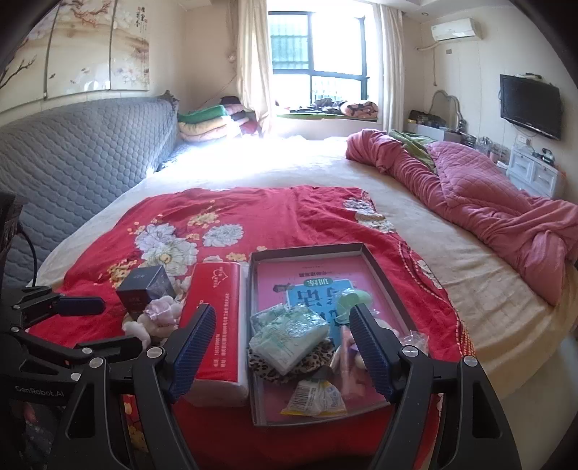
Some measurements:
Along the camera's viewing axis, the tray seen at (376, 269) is 14.7 in out.
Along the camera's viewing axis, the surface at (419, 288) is 13.5 in out.
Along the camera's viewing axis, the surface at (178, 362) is 2.7 in out.
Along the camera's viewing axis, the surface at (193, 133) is 65.5 in out.
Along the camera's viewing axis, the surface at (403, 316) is 11.2 in out.
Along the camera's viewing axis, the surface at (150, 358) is 2.7 in out.
